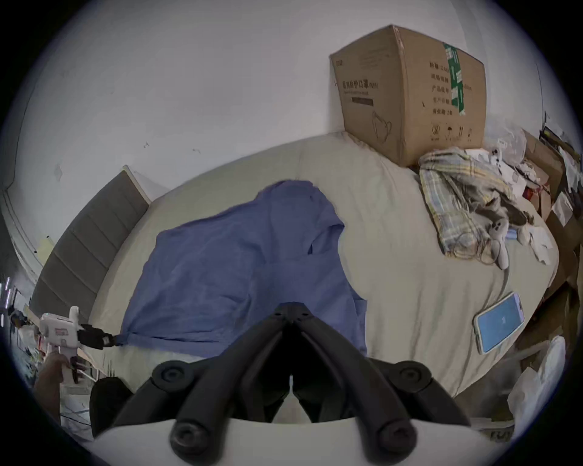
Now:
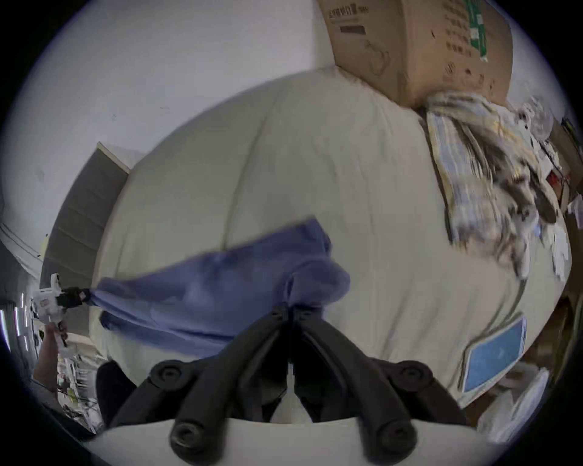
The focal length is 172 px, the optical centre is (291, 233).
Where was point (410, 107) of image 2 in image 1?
[407, 166]
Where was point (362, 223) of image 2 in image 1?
[382, 249]
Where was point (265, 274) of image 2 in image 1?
[318, 285]
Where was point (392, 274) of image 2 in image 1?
[407, 278]
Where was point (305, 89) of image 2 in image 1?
[323, 152]
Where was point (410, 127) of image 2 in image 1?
[408, 182]
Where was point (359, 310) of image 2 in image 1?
[389, 303]
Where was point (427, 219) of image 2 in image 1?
[424, 242]
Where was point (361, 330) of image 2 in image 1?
[394, 317]
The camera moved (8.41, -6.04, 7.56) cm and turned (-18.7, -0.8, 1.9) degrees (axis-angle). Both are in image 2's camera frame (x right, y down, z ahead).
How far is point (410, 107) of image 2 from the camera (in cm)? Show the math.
Same point in image 1: (407, 166)
Lens distortion: too large to triangulate
Depth ≈ 29.9 cm
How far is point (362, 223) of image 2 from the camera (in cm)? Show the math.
Same point in image 1: (382, 249)
Lens distortion: too large to triangulate
Depth ≈ 21.6 cm
